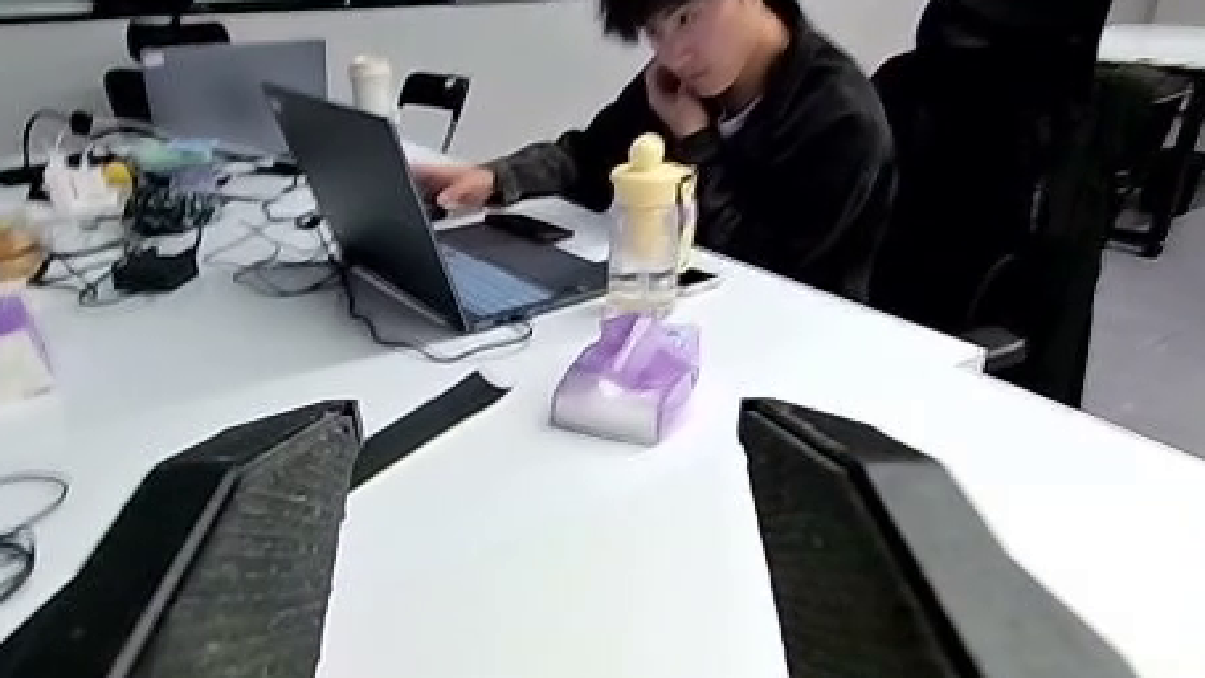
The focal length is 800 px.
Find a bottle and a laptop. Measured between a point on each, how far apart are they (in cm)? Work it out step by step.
Bottle: at (650, 184), depth ≈ 76.6 cm
Laptop: at (438, 268), depth ≈ 77.4 cm
Gap in the image plane ≈ 21.9 cm
Depth gap = 77.4 - 76.6 = 0.8 cm
Distance = √(gap in the image plane² + depth gap²) = √(21.9² + 0.8²) = 21.9 cm
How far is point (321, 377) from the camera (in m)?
0.73
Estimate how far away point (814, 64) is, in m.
1.00
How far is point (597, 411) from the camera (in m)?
0.61
